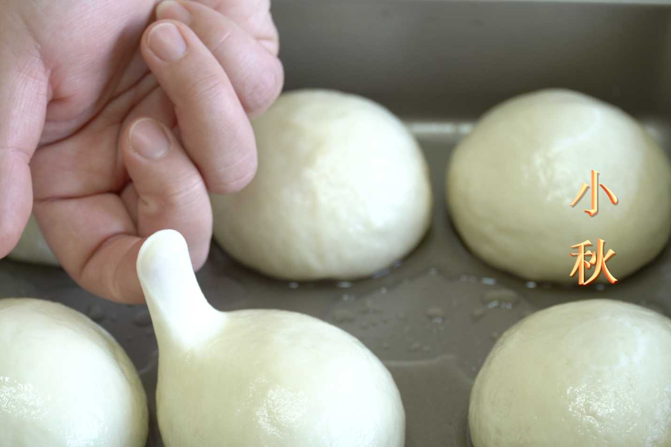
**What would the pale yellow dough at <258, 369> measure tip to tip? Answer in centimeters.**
6.9 cm

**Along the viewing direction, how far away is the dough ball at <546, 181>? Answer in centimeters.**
38.0 cm

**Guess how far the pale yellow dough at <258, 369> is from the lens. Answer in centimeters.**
32.0 cm

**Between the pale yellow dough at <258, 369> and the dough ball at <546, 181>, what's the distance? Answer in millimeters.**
111 mm

